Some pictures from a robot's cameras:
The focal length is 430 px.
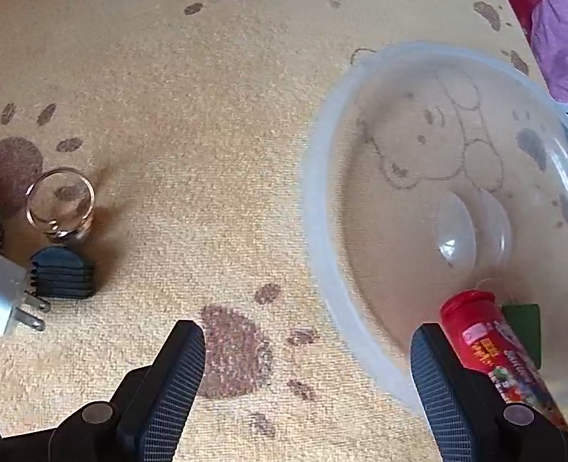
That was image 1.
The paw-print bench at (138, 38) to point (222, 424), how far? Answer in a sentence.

The straight-line distance between the paw-print bench at (138, 38) and point (222, 424) is 21.4 cm.

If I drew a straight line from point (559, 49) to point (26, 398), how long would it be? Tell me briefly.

Point (559, 49) and point (26, 398) sit about 130.4 cm from each other.

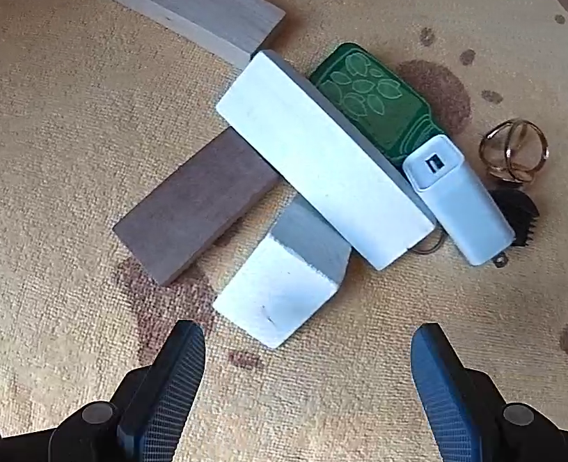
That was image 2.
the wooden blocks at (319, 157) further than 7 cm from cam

Yes.

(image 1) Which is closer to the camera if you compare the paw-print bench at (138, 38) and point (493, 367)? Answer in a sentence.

Between the paw-print bench at (138, 38) and point (493, 367), the one that comes first in depth is point (493, 367).

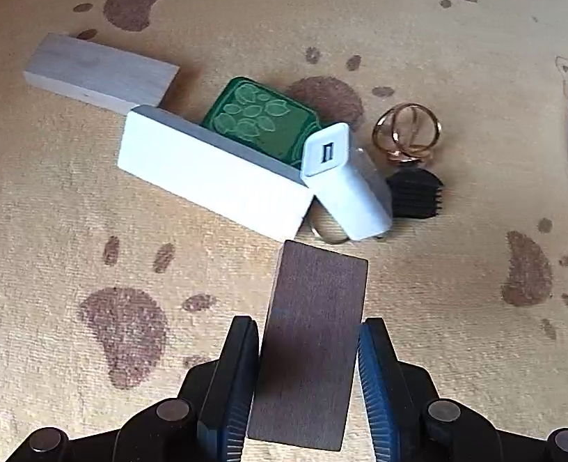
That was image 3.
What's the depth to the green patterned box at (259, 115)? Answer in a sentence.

The green patterned box at (259, 115) has a depth from the camera of 19.9 cm.

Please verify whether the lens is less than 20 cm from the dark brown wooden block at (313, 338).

Yes.

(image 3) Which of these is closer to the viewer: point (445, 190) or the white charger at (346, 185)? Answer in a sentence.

Weighing point (445, 190) against the white charger at (346, 185) for camera distance, the nearer is the white charger at (346, 185).

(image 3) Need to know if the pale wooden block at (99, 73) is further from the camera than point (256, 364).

Yes.

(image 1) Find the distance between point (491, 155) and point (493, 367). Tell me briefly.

Point (491, 155) and point (493, 367) are 15.1 cm apart.

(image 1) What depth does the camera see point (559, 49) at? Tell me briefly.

Point (559, 49) sits 93.4 cm from the camera.

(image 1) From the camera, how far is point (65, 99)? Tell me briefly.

The scene depth at point (65, 99) is 20.7 cm.

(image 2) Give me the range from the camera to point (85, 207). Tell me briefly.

Point (85, 207) has a depth from the camera of 15.7 cm.

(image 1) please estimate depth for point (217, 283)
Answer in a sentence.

The estimated depth of point (217, 283) from the camera is 20.0 cm.

